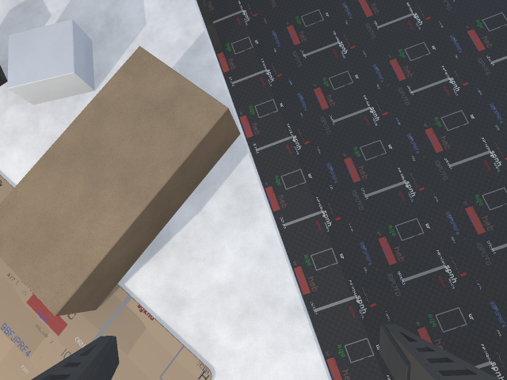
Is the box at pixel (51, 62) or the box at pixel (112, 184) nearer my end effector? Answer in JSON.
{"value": "box at pixel (112, 184)"}
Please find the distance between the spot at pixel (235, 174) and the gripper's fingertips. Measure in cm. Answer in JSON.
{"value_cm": 28.4}
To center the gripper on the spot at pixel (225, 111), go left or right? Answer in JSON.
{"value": "left"}
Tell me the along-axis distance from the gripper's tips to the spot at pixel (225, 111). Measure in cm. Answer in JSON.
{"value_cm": 24.1}
